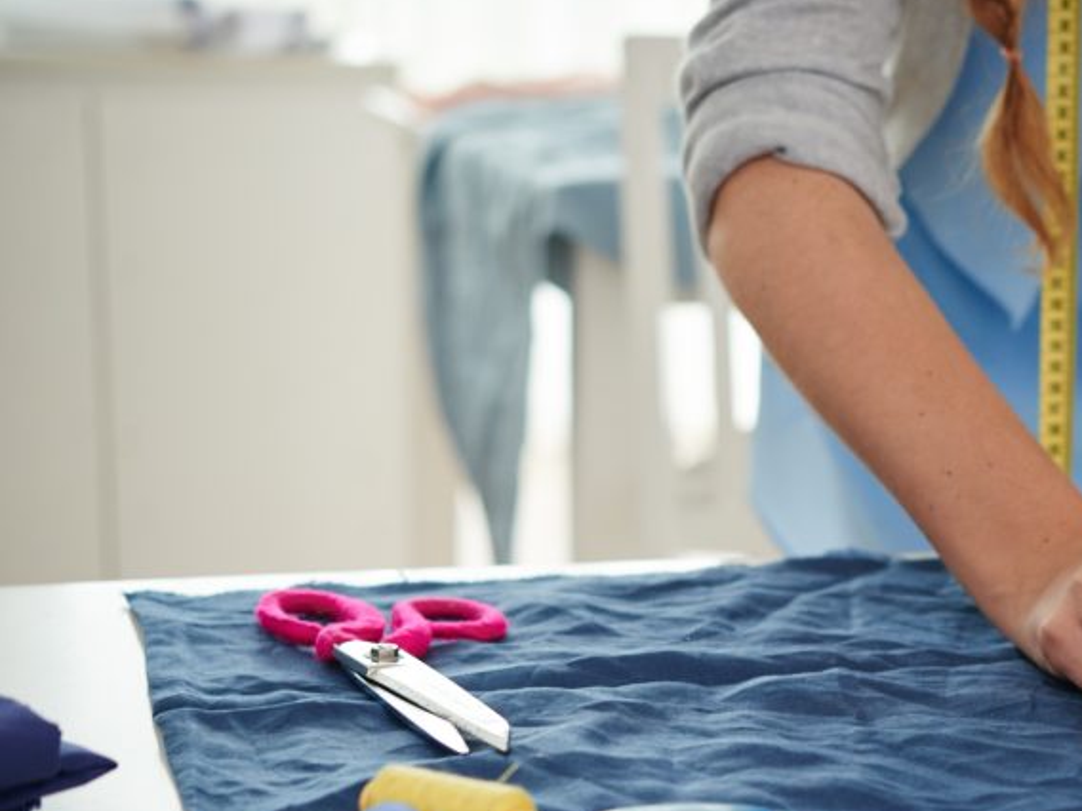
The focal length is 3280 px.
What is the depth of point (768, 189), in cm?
175.2
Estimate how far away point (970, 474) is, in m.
1.674
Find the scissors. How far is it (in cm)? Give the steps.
Location: (397, 655)
Edge pixels: (269, 593), (505, 720)
Size in pixels = √((505 - 269)² + (720 - 593)²) = 268 px
True size ≈ 13.1 cm
Depth = focal length · true size / size in pixels = 3280 · 13.1 / 268 = 160.3 cm
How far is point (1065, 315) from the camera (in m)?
2.023
